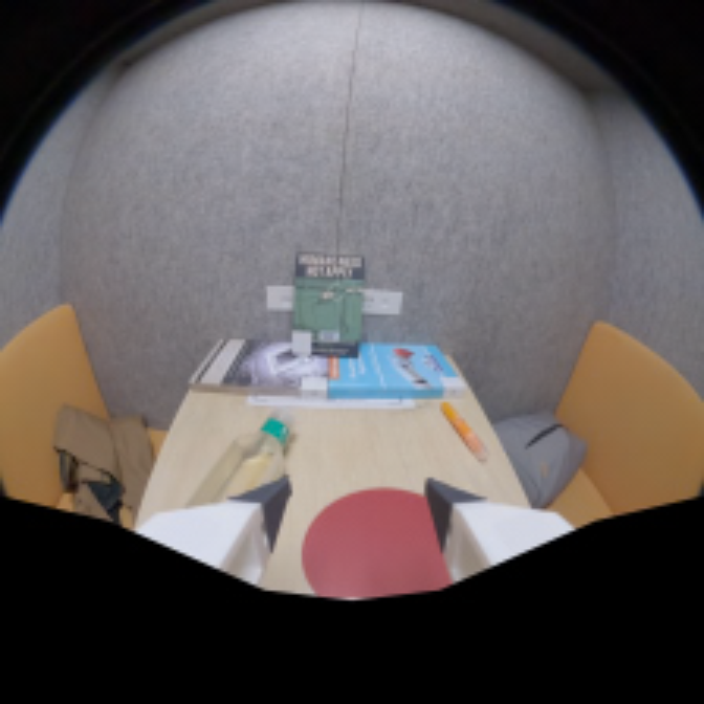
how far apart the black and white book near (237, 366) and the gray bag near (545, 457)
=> Roughly 712 mm in a straight line.
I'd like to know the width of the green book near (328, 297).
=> I'd put it at 133 mm.
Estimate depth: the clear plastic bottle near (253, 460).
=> Its depth is about 304 mm.
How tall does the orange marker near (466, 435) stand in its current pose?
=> It stands 17 mm high.
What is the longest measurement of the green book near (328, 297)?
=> 198 mm or so.
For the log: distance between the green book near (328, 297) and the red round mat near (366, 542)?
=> The distance is about 437 mm.
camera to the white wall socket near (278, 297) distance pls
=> 568 mm from the camera.
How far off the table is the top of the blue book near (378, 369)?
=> Its top is 26 mm up.
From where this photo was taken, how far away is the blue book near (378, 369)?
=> 525 mm from the camera.
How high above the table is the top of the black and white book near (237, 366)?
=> It reaches 26 mm.
